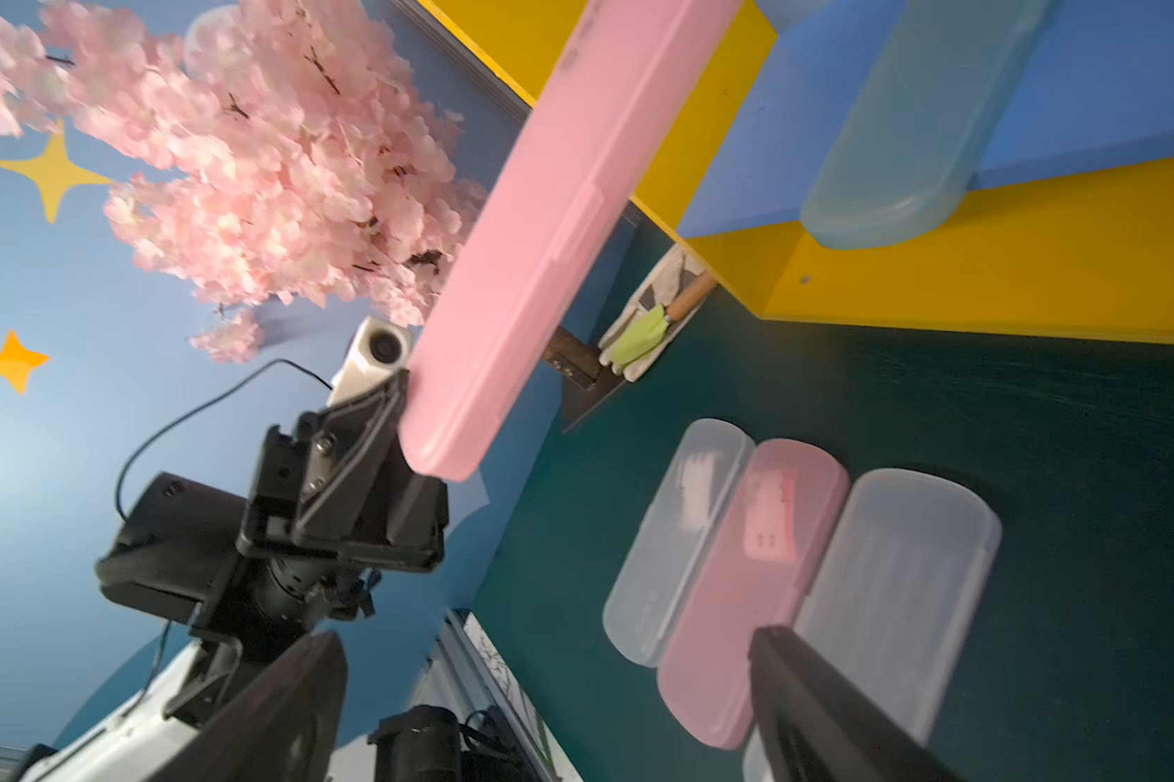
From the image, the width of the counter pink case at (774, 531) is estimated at 7.6 cm.
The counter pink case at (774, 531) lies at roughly 35.8 cm from the camera.
